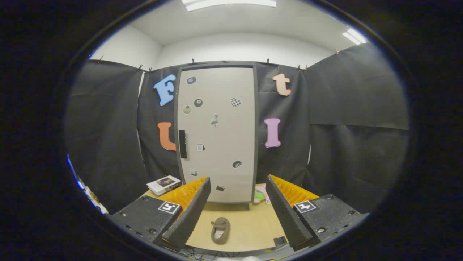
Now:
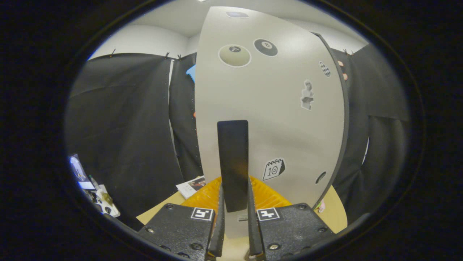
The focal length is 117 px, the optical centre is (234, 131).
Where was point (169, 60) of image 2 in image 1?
[141, 72]
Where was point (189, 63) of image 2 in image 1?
[157, 78]
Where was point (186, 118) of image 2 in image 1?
[151, 128]
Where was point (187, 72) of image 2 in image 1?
[154, 86]
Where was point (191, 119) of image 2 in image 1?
[155, 130]
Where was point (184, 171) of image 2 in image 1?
[150, 174]
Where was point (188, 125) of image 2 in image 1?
[152, 134]
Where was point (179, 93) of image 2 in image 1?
[146, 106]
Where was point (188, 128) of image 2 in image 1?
[152, 136]
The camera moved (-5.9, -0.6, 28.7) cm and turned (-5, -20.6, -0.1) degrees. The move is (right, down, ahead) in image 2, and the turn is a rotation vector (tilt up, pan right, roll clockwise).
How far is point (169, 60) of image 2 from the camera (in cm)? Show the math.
In image 1: (141, 72)
Lens distortion: too large to triangulate
Estimated depth ≈ 90.4 cm
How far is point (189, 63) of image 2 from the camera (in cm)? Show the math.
In image 1: (157, 78)
Lens distortion: too large to triangulate
Estimated depth ≈ 94.5 cm
